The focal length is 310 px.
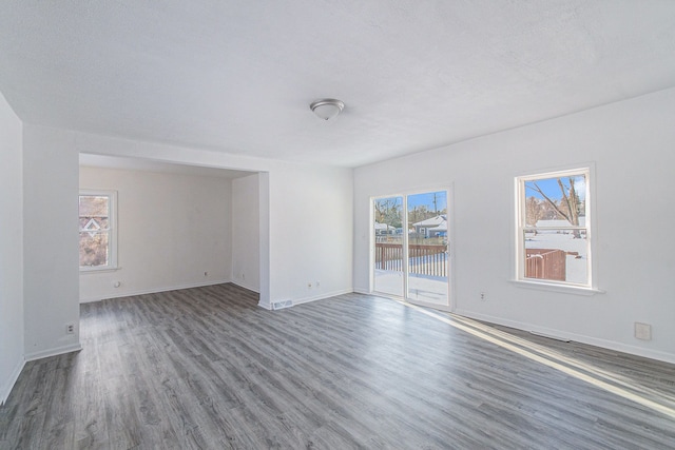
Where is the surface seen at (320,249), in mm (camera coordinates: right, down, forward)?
(-341, 476, 5996)

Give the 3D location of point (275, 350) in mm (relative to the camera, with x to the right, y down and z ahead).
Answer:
(-706, 1437, 3500)

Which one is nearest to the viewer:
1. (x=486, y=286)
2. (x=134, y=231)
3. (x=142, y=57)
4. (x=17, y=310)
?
(x=142, y=57)

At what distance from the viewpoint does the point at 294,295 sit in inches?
221

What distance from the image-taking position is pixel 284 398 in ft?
8.25

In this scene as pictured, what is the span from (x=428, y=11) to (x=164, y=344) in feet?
13.9

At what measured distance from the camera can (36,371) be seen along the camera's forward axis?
3037mm

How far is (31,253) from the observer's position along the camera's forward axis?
3344 millimetres

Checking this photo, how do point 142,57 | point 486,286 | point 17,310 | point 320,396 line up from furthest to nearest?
point 486,286, point 17,310, point 320,396, point 142,57

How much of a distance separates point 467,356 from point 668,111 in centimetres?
308

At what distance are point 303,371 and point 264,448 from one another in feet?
3.42

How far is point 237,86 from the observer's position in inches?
103

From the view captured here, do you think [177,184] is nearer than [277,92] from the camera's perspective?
No

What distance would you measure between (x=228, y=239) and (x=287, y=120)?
518cm

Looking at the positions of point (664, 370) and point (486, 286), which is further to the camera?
point (486, 286)

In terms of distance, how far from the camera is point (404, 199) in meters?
5.59

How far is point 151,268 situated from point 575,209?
7656 mm

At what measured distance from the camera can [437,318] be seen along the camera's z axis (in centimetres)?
448

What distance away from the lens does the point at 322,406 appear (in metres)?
2.39

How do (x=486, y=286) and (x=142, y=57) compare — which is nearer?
(x=142, y=57)

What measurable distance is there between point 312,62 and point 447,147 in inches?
124

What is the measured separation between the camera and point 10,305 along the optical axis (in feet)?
9.07

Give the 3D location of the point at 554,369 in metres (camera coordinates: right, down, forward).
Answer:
(2.04, 1.36, 2.87)
